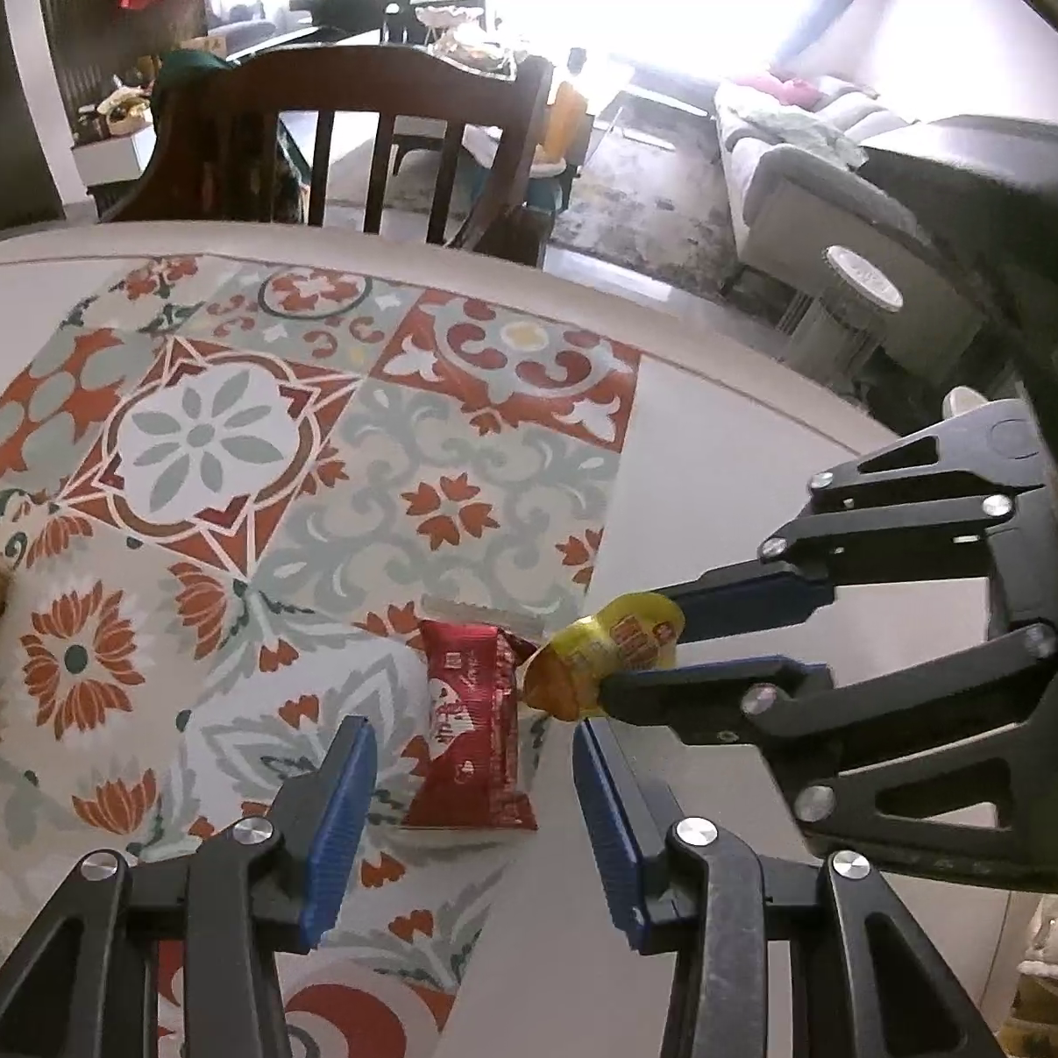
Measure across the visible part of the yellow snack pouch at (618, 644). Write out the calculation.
Real size ≈ 4.8 cm
Opposite edges: (530, 707), (677, 604)
Size in the image = sqrt((677 - 530)^2 + (707 - 604)^2) = 179 px
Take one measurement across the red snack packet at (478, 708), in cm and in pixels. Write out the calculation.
Real size ≈ 5.3 cm
Opposite edges: (468, 829), (485, 624)
Size in the image = sqrt((485 - 468)^2 + (829 - 624)^2) = 206 px
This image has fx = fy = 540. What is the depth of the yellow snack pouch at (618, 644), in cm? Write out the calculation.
Distance = focal length * real size / size in the image = 540 * 4.8 / 179 = 14.5 cm
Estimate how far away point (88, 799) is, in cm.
12.4
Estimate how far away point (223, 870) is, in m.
0.065
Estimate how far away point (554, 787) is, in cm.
14.1
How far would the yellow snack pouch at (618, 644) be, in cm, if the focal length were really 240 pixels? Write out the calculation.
Distance = focal length * real size / size in the image = 240 * 4.8 / 179 = 6.4 cm
